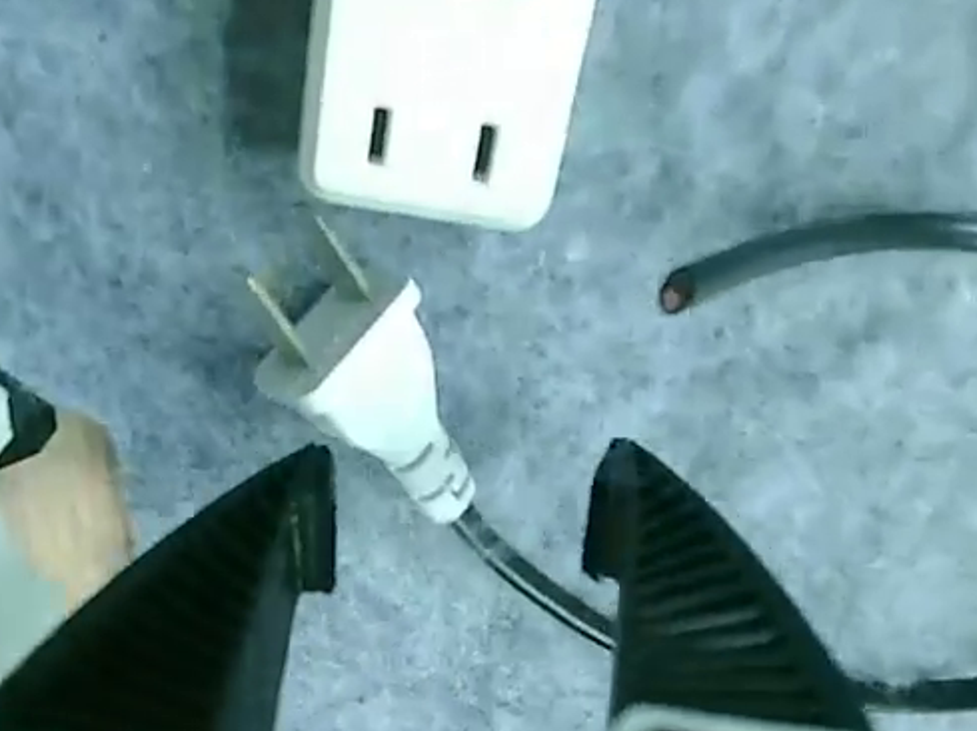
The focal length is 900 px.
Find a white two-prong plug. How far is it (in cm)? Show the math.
Position in the image: (352, 364)
Edge pixels: (328, 434), (416, 316)
Apparent size = sqrt((416 - 328)^2 + (434 - 316)^2) = 147 px
Real size: about 1.9 cm
Depth = focal length * real size / apparent size = 900 * 1.9 / 147 = 11.6 cm
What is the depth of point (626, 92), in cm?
11.4
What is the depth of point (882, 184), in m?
0.117
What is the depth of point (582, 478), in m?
0.139
